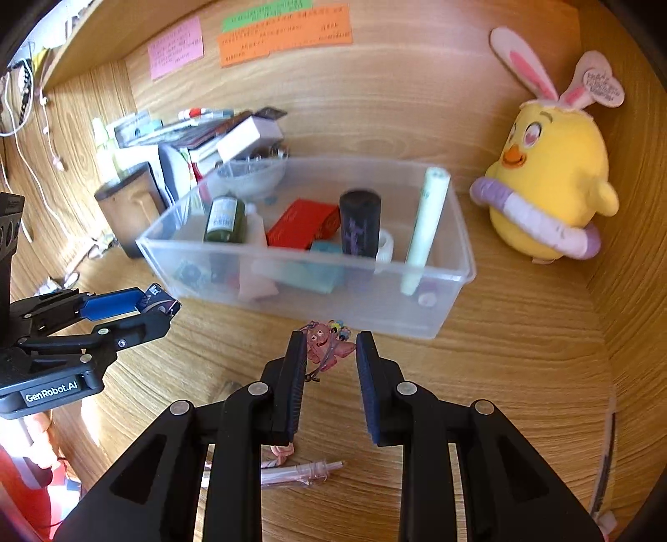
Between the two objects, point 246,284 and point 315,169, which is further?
point 315,169

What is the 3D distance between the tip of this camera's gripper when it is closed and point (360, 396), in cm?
5.6

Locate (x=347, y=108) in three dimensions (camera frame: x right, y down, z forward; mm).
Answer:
(25, -231, 299)

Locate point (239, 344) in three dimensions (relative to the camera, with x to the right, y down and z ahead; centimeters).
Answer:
(-7.2, 5.4, 19.5)

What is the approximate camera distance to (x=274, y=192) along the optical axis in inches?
11.93

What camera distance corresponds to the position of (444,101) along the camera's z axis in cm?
25.0

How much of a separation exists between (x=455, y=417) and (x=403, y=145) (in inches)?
13.49

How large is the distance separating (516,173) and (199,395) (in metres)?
0.334

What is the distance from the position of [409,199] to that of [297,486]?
0.276m

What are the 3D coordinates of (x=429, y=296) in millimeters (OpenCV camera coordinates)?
(60, 11, 145)

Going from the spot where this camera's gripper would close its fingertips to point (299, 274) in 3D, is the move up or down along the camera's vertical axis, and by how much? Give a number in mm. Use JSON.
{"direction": "up", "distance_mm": 38}

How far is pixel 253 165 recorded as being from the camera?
0.922 ft

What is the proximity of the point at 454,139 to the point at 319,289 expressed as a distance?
0.285m

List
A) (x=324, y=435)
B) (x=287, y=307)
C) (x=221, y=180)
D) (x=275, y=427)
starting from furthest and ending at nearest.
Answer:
(x=221, y=180) → (x=287, y=307) → (x=324, y=435) → (x=275, y=427)

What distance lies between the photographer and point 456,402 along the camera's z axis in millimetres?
144

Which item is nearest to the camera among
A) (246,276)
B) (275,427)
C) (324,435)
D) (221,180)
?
(275,427)

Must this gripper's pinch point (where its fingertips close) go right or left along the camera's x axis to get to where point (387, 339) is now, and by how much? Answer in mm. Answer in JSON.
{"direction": "right", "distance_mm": 43}

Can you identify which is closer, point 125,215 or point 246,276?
point 246,276

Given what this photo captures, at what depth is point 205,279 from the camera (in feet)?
0.649

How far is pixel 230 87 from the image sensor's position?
0.307 meters

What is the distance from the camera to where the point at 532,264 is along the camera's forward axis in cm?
22.2

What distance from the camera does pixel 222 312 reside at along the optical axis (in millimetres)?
219

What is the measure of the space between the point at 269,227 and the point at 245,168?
0.269 ft

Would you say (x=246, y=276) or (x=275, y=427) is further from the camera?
(x=246, y=276)

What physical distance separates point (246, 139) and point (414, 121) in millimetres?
225

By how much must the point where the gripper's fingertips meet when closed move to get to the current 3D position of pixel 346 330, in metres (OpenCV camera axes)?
(0.008, -0.008, 0.006)

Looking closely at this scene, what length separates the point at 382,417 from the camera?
0.067 m
